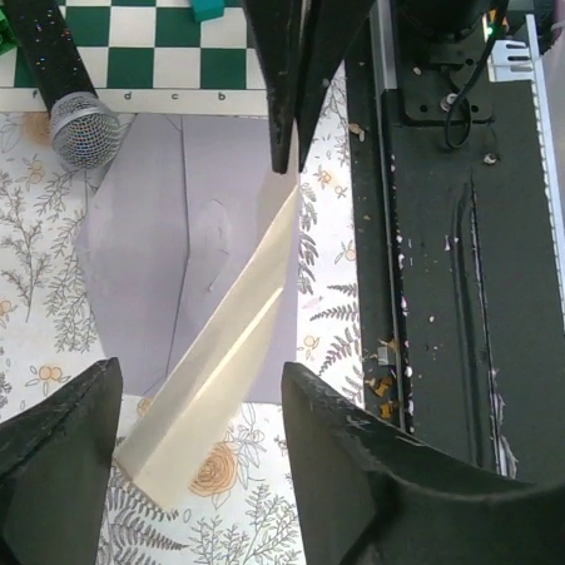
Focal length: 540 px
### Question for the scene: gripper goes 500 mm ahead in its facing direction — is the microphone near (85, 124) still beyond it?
nope

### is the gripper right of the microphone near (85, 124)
yep

